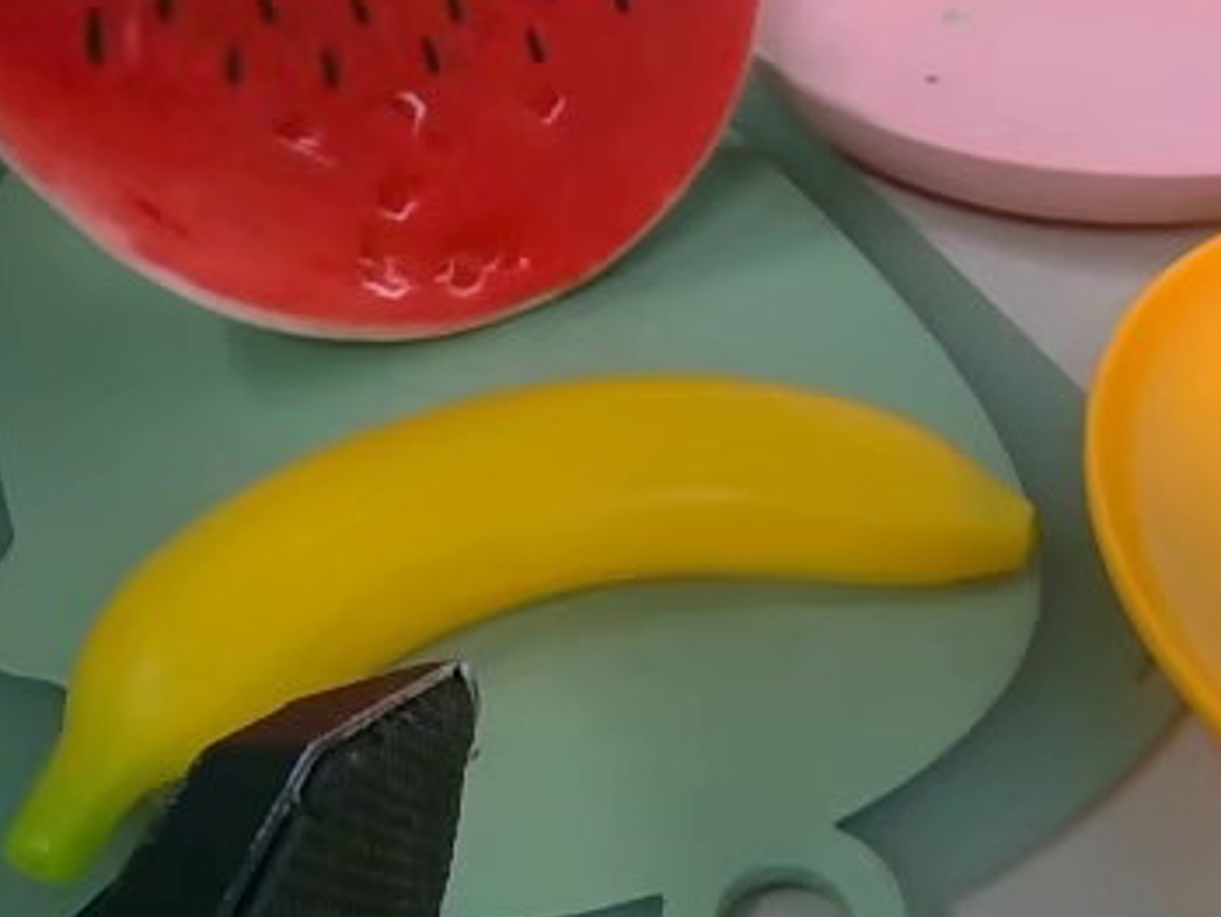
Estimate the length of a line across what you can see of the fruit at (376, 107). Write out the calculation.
Physical size ≈ 13.7 cm
Endpoints: (9, 162), (748, 53)
Apparent size = sqrt((748 - 9)^2 + (162 - 53)^2) = 747 px
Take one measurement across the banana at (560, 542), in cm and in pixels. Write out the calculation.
Physical size ≈ 13.2 cm
Endpoints: (66, 704), (915, 427)
Apparent size = sqrt((915 - 66)^2 + (704 - 427)^2) = 893 px
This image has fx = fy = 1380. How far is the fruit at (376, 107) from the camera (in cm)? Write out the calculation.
Depth = focal length * physical size / apparent size = 1380 * 13.7 / 747 = 25.3 cm
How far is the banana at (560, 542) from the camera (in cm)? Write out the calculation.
Depth = focal length * physical size / apparent size = 1380 * 13.2 / 893 = 20.4 cm
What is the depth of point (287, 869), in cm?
6.8
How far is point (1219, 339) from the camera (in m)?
0.269
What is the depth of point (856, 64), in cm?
35.9
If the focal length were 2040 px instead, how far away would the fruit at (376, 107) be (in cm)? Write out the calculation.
Depth = focal length * physical size / apparent size = 2040 * 13.7 / 747 = 37.4 cm
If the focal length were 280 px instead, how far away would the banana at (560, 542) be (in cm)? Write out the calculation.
Depth = focal length * physical size / apparent size = 280 * 13.2 / 893 = 4.1 cm
